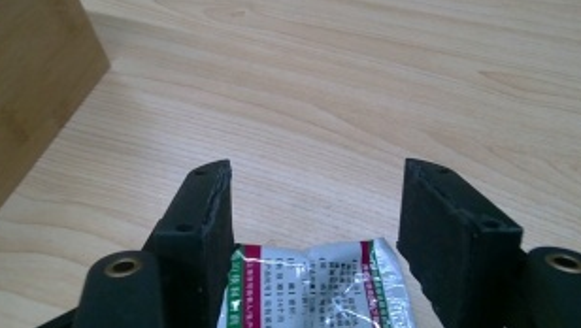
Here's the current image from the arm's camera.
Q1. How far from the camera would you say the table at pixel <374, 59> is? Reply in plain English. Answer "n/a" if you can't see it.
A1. The camera sees the table at pixel <374, 59> at a depth of 24.7 centimetres.

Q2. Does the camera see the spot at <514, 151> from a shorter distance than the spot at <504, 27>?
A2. Yes.

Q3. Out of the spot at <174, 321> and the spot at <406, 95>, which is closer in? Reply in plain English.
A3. Between the spot at <406, 95> and the spot at <174, 321>, the nearer to the camera turns out to be the spot at <174, 321>.

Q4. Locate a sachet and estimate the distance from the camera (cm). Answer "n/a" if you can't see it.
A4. <312, 313>, 15.5 centimetres

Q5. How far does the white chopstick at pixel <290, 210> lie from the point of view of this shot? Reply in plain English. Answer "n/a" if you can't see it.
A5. n/a

